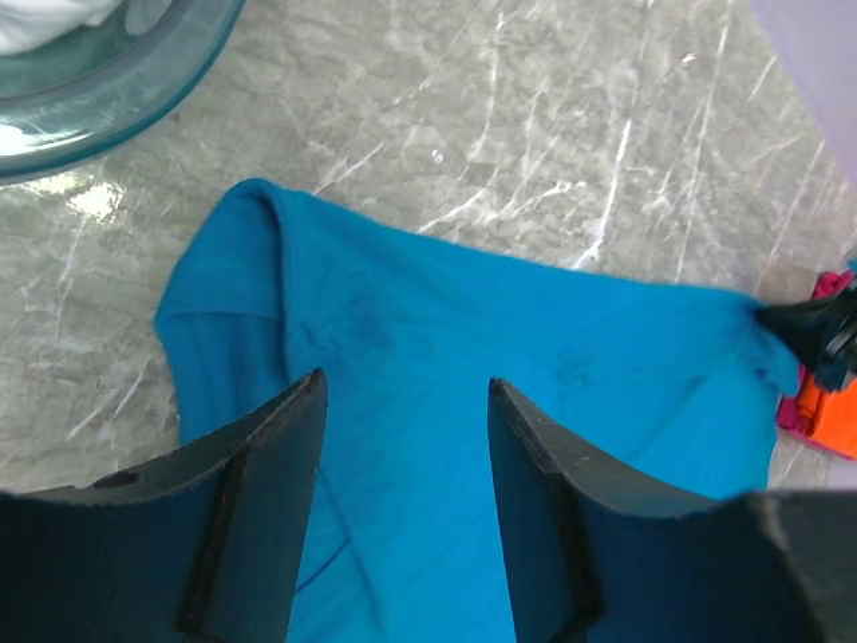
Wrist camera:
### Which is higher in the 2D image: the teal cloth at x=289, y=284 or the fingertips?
the teal cloth at x=289, y=284

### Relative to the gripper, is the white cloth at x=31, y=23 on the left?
yep

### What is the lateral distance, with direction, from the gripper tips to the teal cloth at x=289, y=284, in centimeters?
left: 5.6 centimeters

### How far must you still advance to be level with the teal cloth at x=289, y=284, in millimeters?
approx. 80 millimeters

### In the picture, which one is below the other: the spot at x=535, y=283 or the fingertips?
the fingertips

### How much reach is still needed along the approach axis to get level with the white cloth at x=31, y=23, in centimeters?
approx. 9.0 centimeters

